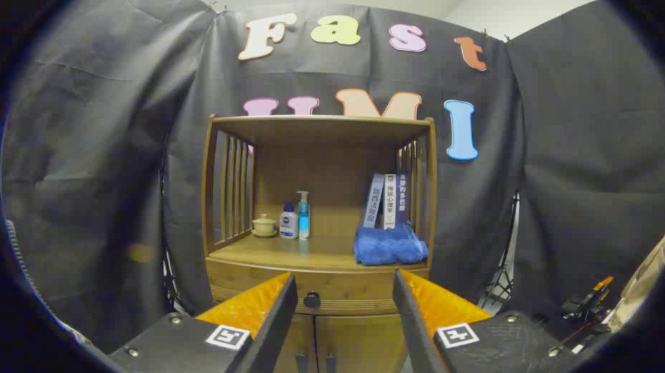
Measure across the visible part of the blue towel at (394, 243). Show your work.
Physical span ≈ 16.7 cm
Endpoints: (353, 246), (424, 242)
Span in pixels = √((424 - 353)² + (246 - 242)²) = 71 px
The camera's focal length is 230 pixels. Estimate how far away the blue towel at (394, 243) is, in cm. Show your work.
Distance from the camera = focal length · physical span / span in pixels = 230 · 16.7 / 71 = 54.1 cm
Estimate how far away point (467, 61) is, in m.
0.95
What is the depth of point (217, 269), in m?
0.46
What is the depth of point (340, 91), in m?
0.90
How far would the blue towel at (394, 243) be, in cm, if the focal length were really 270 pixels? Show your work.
Distance from the camera = focal length · physical span / span in pixels = 270 · 16.7 / 71 = 63.5 cm
